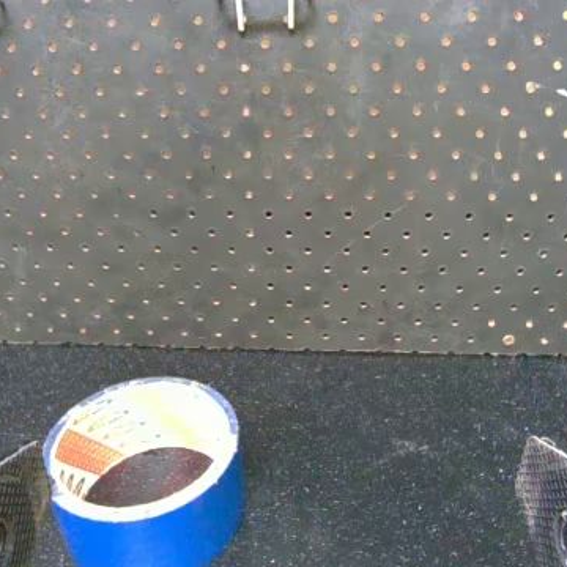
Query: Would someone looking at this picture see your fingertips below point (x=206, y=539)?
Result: no
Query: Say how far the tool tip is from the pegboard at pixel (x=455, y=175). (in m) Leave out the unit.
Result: 0.266
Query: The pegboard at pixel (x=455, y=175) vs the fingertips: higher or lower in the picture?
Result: higher
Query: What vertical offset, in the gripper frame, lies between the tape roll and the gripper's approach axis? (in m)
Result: down 0.153
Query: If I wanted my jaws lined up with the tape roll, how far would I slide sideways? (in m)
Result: left 0.085
